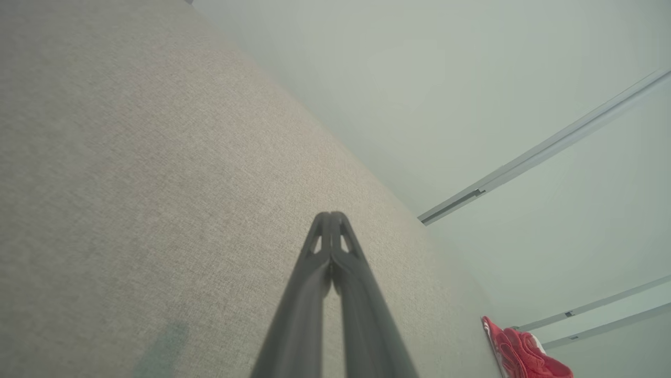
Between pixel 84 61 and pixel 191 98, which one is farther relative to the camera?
pixel 191 98

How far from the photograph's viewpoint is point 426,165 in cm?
88.1

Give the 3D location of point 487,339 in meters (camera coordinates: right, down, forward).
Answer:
(0.286, 0.265, 0.479)

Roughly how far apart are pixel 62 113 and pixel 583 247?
1508 millimetres

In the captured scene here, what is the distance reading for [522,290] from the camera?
1.22 metres

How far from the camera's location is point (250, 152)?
0.878 ft

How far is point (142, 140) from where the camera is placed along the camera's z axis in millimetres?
188

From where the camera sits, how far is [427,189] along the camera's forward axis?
3.079 ft

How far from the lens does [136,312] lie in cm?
14.0

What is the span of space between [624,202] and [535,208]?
1.031ft

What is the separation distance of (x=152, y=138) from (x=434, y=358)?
37.7 cm

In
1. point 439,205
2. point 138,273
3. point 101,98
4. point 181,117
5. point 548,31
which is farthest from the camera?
point 439,205

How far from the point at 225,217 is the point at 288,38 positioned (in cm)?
66.6

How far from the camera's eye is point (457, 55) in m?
0.68

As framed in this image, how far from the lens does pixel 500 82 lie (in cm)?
71.4

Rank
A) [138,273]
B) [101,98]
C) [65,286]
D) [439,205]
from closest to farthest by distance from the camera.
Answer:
[65,286]
[138,273]
[101,98]
[439,205]

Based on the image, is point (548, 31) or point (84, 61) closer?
point (84, 61)

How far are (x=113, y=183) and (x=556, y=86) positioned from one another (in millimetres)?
992

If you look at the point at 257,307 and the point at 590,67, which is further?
the point at 590,67

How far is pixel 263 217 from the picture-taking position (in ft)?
0.77

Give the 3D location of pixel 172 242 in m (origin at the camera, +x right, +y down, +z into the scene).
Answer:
(-0.109, 0.028, 0.169)

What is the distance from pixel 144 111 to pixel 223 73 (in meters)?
0.15

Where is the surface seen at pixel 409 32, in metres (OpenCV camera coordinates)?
(0.189, -0.438, 0.662)
